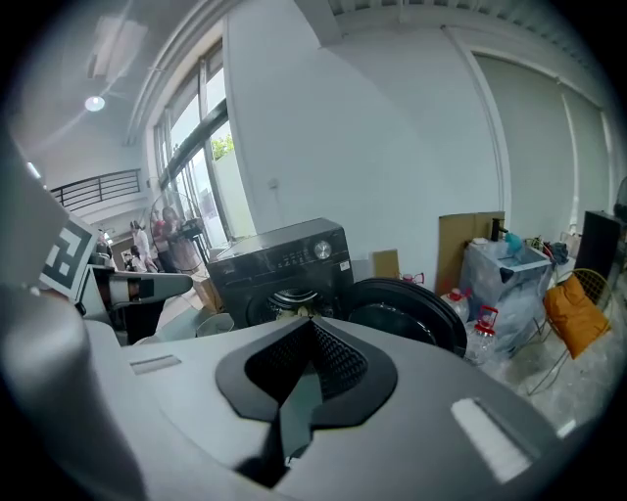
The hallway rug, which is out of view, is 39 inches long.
I'm trying to tell which is farther from the camera, the spot at pixel x=259, y=171 or the spot at pixel x=243, y=322. -> The spot at pixel x=259, y=171
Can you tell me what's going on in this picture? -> A fisheye view from a gripper shows a dark front-loading washing machine against a white wall, with a round black tub, plastic bottles and a chair to its right and tall windows to its left.
So is the spot at pixel x=248, y=197 further from the camera than 0.8 metres, would you say? Reply YES or NO. -> YES
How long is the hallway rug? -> The hallway rug is 39 inches long.
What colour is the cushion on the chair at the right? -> It is orange.
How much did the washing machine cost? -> I can't tell its price from the photo.
Looking at this photo, what's the depth of the machine at x=284, y=268? -> 0.54 metres
